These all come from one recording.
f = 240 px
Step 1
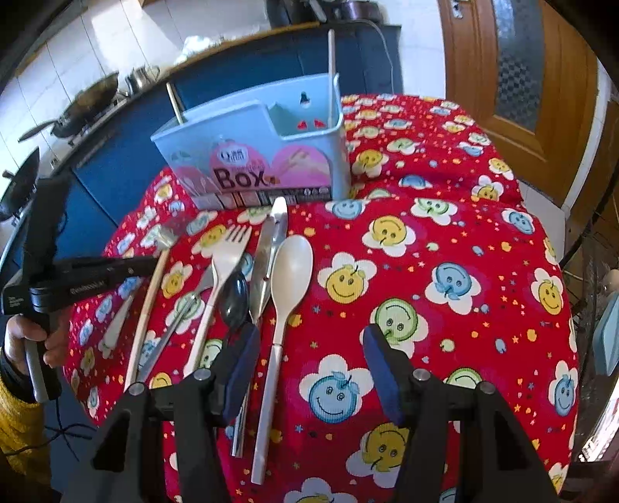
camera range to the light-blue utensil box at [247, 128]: 0.158 m.
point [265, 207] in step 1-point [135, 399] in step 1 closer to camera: Point [135, 399] in step 1.
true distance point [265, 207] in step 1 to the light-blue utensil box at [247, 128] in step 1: 0.086 m.
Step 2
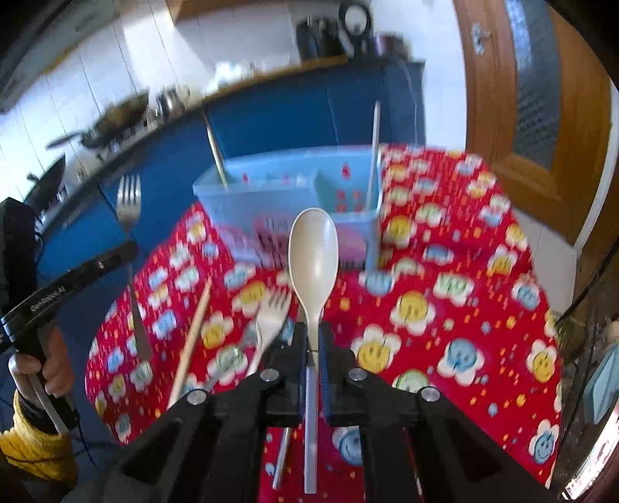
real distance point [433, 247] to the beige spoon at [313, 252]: 0.175 m.
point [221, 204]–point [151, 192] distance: 0.542 m.
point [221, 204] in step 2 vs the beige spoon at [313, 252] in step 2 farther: Point [221, 204] in step 2.
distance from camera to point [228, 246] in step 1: 0.187 m.
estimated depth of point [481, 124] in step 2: 0.852 m.
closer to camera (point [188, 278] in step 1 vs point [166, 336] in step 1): Point [166, 336] in step 1.
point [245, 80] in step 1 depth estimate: 0.578 m.
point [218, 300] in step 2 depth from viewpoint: 0.256 m.
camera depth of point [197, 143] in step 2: 0.584 m.
